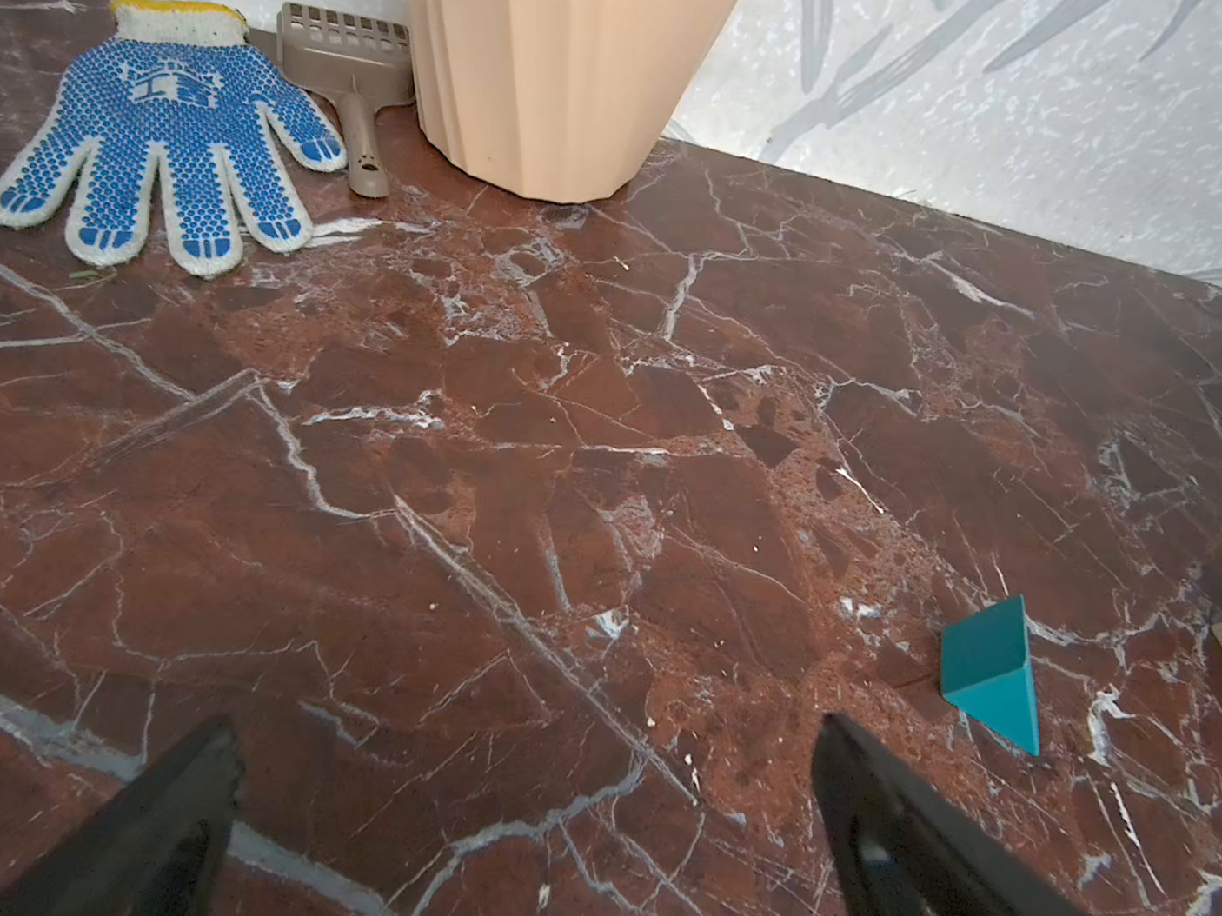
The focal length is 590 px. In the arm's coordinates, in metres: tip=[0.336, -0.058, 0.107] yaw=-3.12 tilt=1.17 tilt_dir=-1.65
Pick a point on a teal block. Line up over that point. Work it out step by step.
Teal block: at (984, 644)
Going straight down, the gripper lands at: (441, 832)
Error right in the image ≈ 0.203 m
Error up in the image ≈ 0.057 m
Image right, in the arm's axes = (cos(yaw), sin(yaw)) = (cos(-3.12), sin(-3.12)) = (-1.000, -0.022)
Image up, in the arm's axes = (-sin(yaw), cos(yaw)) = (0.022, -1.000)
Move = error right · image right + error up · image up = 0.203 · (-1.000, -0.022) + 0.057 · (0.022, -1.000) = (-0.202, -0.061) m
Target = tip + move = (0.336, -0.058) + (-0.202, -0.061) = (0.134, -0.119) m
Distance to move = √((-0.202)² + (-0.061)²) = 0.211 m
Lined up already (within 0.02 m)? 0.211 ≥ 0.02, so no
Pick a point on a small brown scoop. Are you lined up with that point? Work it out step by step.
Small brown scoop: at (341, 54)
Going straight down, the gripper lands at: (441, 832)
Error right in the image ≈ -0.095 m
Error up in the image ≈ 0.367 m
Image right, in the arm's axes = (cos(yaw), sin(yaw)) = (cos(-3.12), sin(-3.12)) = (-1.000, -0.022)
Image up, in the arm's axes = (-sin(yaw), cos(yaw)) = (0.022, -1.000)
Move = error right · image right + error up · image up = -0.095 · (-1.000, -0.022) + 0.367 · (0.022, -1.000) = (0.103, -0.365) m
Target = tip + move = (0.336, -0.058) + (0.103, -0.365) = (0.439, -0.423) m
Distance to move = √(0.103² + (-0.365)²) = 0.379 m
Lined up (within 0.02 m)? 0.379 ≥ 0.02, so no
